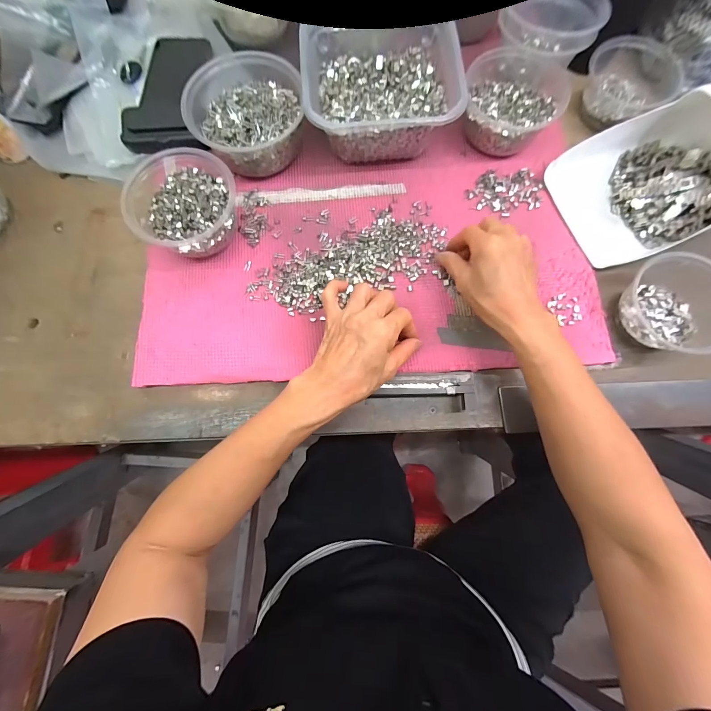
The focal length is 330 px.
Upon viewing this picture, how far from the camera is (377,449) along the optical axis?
600 mm

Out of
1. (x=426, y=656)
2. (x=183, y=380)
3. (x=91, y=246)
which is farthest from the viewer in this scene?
(x=91, y=246)

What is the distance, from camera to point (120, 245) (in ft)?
1.327

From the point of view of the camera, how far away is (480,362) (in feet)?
1.188

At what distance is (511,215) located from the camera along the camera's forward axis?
398 millimetres

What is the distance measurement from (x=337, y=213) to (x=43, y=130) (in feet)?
1.349

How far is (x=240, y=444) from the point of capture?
29.7 cm

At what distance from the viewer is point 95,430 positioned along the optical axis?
0.357m

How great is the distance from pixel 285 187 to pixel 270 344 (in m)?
0.204

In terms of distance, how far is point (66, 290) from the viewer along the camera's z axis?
385mm

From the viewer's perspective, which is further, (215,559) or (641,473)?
(215,559)

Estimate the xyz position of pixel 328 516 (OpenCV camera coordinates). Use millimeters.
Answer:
(-46, 269, 547)

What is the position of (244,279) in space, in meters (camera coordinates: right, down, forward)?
(-0.130, -0.089, 0.385)

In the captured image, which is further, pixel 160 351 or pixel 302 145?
pixel 302 145

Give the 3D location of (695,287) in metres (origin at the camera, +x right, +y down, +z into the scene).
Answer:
(0.405, -0.081, 0.390)

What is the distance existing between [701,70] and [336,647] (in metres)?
0.756

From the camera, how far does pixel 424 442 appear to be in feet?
3.339

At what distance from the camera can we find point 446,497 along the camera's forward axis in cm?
98.8

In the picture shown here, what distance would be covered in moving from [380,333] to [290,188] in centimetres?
25.1

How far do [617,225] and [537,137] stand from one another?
0.492 feet

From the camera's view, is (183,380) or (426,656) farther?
(183,380)

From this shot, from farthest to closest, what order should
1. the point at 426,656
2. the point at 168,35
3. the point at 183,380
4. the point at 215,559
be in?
1. the point at 215,559
2. the point at 168,35
3. the point at 183,380
4. the point at 426,656

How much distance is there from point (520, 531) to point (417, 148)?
557 mm
